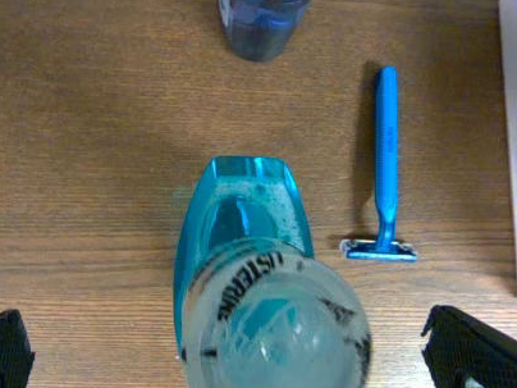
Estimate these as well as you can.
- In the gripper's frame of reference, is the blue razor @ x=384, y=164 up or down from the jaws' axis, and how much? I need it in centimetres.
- down by 2.2 cm
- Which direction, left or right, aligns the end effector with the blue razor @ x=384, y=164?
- right
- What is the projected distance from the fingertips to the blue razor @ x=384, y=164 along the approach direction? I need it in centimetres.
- about 14.5 cm
